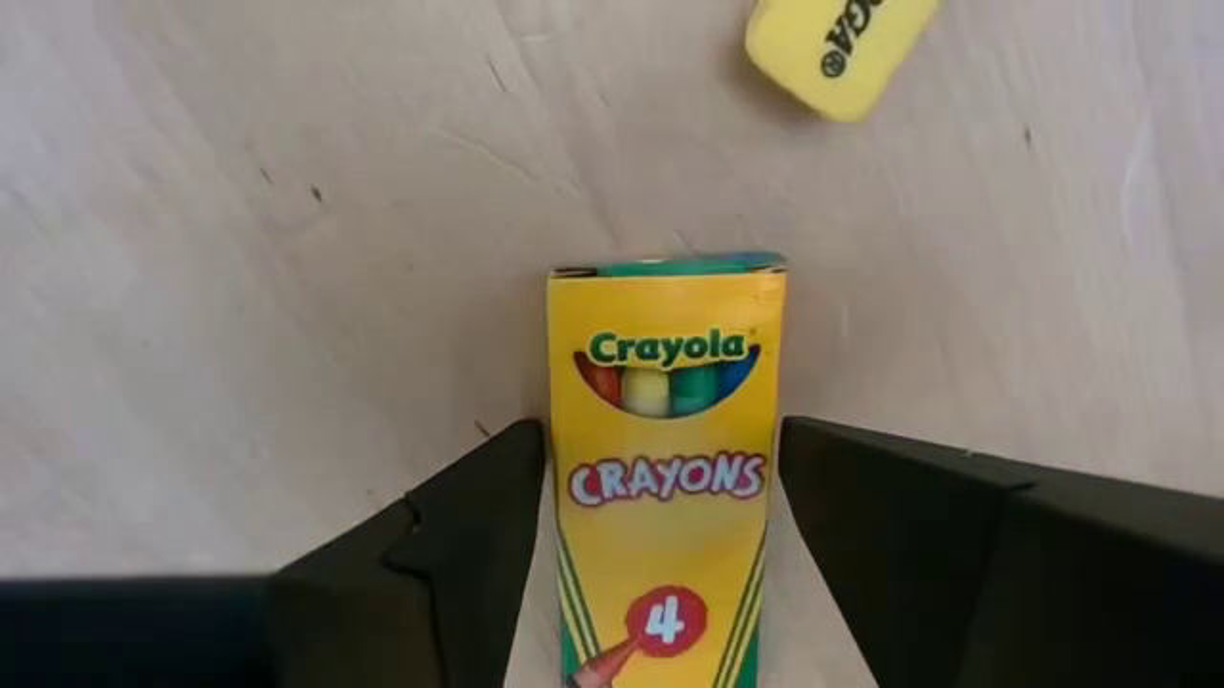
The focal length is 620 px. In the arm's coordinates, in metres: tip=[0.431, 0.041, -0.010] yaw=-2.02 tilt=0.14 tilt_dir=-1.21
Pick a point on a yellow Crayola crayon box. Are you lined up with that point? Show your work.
Yellow Crayola crayon box: pixel (664, 325)
Where the gripper would land: (672, 447)
Error right in the image ≈ -0.004 m
Error up in the image ≈ 0.025 m
Image right, in the arm's axes = (cos(yaw), sin(yaw)) = (cos(-2.02), sin(-2.02)) = (-0.434, -0.901)
Image up, in the arm's axes = (-sin(yaw), cos(yaw)) = (0.901, -0.434)
Move = error right × image right + error up × image up = -0.004 × (-0.434, -0.901) + 0.025 × (0.901, -0.434) = (0.024, -0.007) m
Goal = tip + move = (0.431, 0.041) + (0.024, -0.007) = (0.455, 0.034) m
Length of the move = √(0.024² + (-0.007)²) = 0.025 m
Lined up (within 0.02 m)? 0.025 ≥ 0.02, so no
